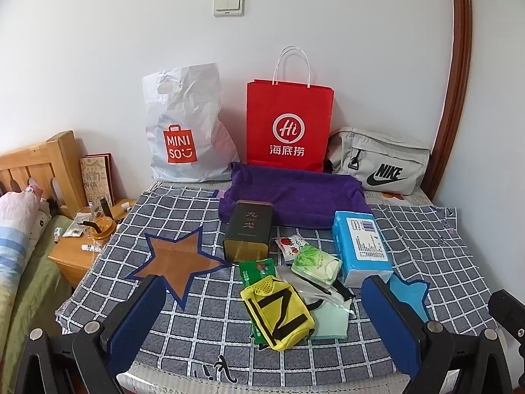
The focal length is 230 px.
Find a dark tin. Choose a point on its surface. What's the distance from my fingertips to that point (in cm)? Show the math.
Where the fingertips would meet: pixel (263, 271), depth ≈ 13.1 cm
Dark tin: pixel (249, 227), depth ≈ 41.6 cm
Ahead = object depth − fingertip depth = 41.6 − 13.1 = 28.5 cm
Right of the fingertips ≈ -2.6 cm
Down from the fingertips ≈ -0.3 cm
Distance = √(ahead² + right² + down²) = √(28.5² + (-2.6)² + (-0.3)²) = 28.6 cm
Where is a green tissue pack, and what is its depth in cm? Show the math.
Position in the image: (315, 264)
Edges: (295, 255), (337, 276)
Span in pixels = √((337 − 295)² + (276 − 255)²) = 47 px
True span ≈ 7.9 cm
Distance = focal length × true span ÷ span in pixels = 230 × 7.9 ÷ 47 = 38.7 cm
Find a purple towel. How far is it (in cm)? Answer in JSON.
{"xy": [291, 193], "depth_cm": 61.9}
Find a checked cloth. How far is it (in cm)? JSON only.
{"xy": [420, 235], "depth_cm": 51.6}
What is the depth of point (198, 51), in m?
0.572
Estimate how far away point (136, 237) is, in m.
0.445
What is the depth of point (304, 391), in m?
0.244
